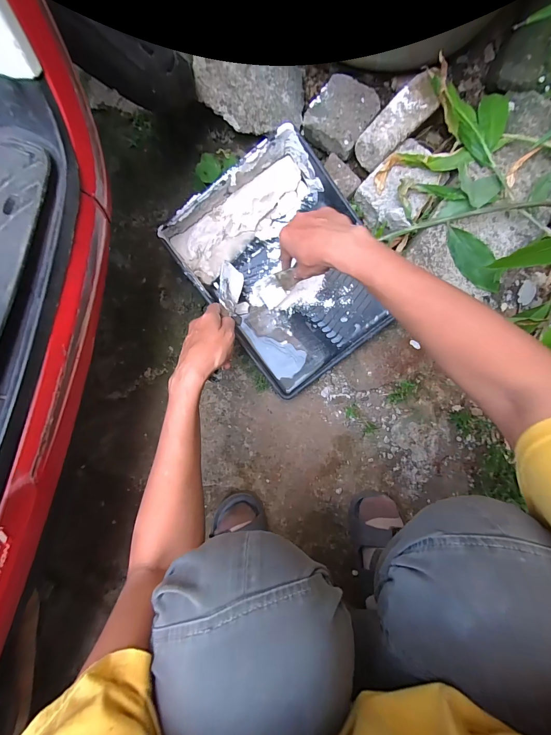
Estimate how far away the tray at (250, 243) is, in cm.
52.2
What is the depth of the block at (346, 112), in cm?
56.0
